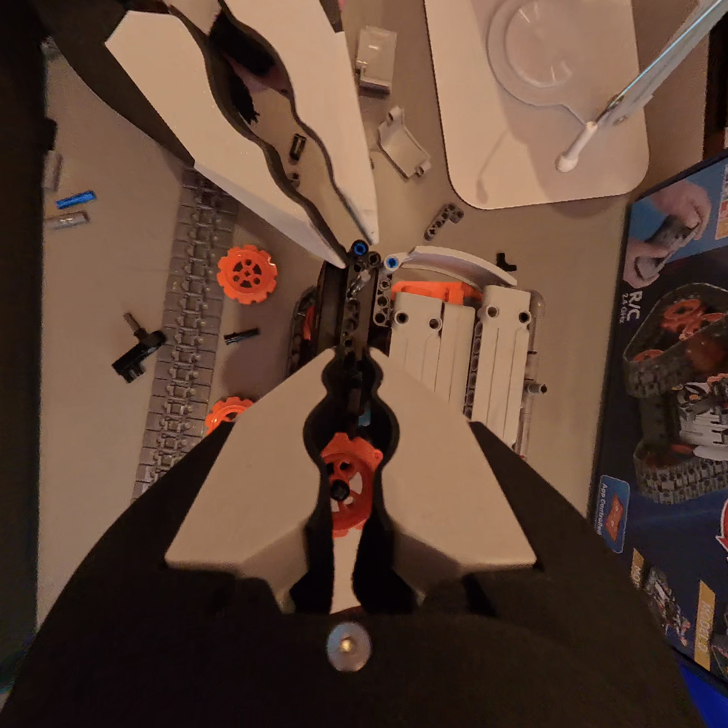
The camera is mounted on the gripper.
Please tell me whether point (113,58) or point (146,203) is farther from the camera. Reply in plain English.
Looks like point (146,203).
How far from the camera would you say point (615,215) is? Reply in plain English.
That's 320 mm.
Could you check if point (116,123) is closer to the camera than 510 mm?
yes
